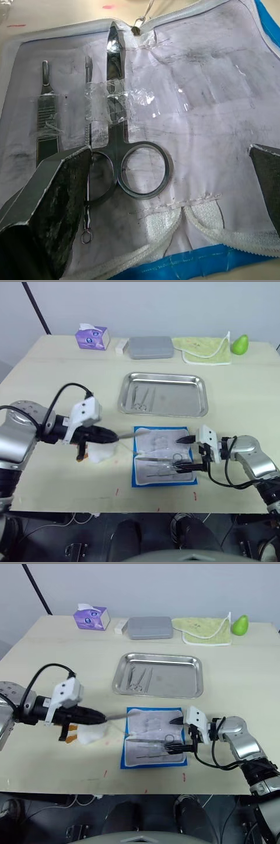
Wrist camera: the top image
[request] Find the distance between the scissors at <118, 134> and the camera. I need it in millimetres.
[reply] Around 110 mm.
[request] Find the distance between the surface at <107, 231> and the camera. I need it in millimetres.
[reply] Around 88 mm.
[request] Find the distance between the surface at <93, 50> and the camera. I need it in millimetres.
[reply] Around 151 mm.
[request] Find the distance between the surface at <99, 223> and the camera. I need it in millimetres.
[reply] Around 89 mm.
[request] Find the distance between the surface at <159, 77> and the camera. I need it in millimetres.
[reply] Around 128 mm.
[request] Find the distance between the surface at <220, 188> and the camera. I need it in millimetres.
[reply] Around 91 mm.
